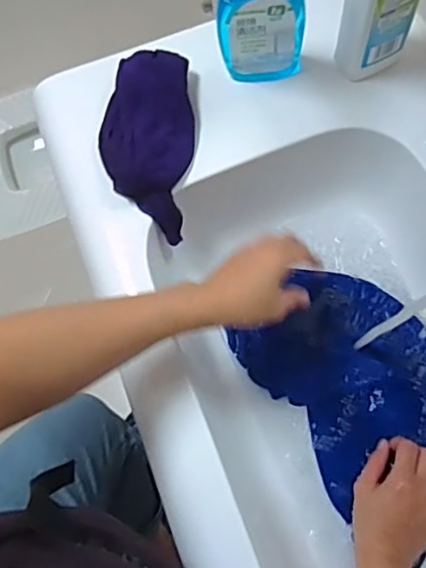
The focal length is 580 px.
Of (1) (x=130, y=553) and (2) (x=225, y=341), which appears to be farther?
(2) (x=225, y=341)

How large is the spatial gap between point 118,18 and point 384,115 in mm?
2116

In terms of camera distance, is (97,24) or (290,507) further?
(97,24)

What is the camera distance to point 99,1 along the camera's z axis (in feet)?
7.835

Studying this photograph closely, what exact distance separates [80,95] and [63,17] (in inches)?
79.23

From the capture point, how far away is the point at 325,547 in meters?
0.633

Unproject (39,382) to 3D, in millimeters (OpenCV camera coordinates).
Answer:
(-124, 69, 441)

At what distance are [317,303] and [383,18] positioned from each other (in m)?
0.334

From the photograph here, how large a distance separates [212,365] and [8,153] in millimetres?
1224

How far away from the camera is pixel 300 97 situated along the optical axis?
68.5 cm

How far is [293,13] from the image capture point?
581 millimetres

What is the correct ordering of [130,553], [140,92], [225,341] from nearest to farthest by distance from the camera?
1. [130,553]
2. [140,92]
3. [225,341]

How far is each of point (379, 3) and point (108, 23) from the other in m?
2.171

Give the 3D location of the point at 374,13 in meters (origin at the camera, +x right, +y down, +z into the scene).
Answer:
(0.166, -0.276, 0.558)

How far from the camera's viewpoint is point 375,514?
59.9 centimetres

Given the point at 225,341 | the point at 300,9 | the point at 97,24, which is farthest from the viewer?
the point at 97,24

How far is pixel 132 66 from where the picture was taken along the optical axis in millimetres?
644

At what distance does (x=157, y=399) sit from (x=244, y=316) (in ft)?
0.431

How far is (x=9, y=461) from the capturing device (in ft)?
2.363

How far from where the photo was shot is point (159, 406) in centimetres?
59.1

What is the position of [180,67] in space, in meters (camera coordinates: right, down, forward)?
(-0.038, -0.249, 0.647)

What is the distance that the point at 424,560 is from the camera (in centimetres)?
64.2

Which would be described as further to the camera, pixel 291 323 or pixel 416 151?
pixel 291 323
